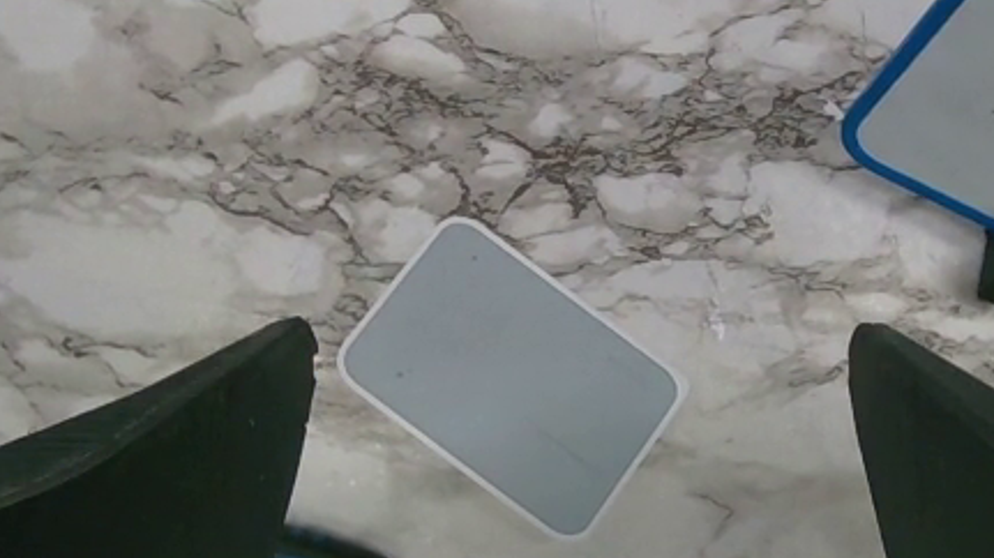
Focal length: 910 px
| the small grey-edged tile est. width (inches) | 2.7 |
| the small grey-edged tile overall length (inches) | 4.0 |
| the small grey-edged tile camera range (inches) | 12.0 |
